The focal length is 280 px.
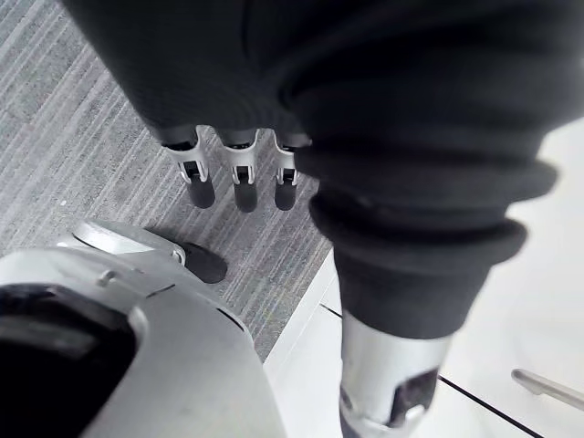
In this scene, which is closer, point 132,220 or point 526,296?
point 526,296

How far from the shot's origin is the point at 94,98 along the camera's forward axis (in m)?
0.488

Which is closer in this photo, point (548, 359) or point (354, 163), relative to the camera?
point (354, 163)

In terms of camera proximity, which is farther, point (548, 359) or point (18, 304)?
point (548, 359)

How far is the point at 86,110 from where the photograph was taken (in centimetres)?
48.6

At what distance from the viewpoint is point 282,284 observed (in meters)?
0.597

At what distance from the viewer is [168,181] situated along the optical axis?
525 mm

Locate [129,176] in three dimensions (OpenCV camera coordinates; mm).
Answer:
(-315, -91, 509)

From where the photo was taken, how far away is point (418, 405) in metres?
0.080

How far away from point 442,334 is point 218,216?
523mm

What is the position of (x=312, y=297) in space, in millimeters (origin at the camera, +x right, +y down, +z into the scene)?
(26, 153, 591)

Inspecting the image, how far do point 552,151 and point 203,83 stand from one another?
0.370 m

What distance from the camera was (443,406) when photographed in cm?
25.1

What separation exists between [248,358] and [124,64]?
0.463 feet

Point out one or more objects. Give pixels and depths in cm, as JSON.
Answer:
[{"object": "floor", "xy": [74, 137], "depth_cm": 48.4}]

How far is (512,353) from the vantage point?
22.6 centimetres

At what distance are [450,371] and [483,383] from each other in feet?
0.106

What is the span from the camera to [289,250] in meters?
0.595
